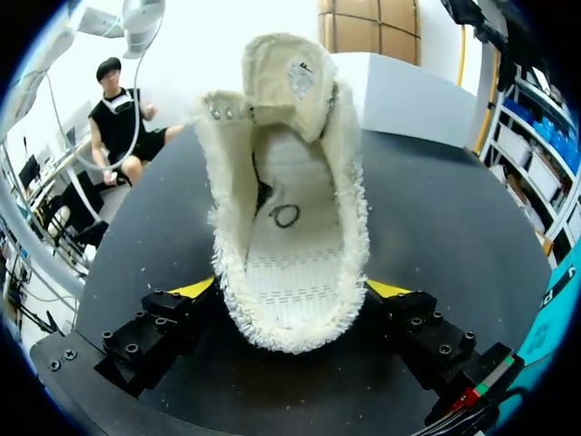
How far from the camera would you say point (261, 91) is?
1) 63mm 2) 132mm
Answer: 2
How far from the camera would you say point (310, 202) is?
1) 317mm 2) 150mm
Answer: 2
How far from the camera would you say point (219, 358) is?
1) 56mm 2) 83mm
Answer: 2
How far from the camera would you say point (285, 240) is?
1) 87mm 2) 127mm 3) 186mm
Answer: 2
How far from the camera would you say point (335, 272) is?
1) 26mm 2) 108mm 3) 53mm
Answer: 2
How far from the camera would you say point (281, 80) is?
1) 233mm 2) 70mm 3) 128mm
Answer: 3
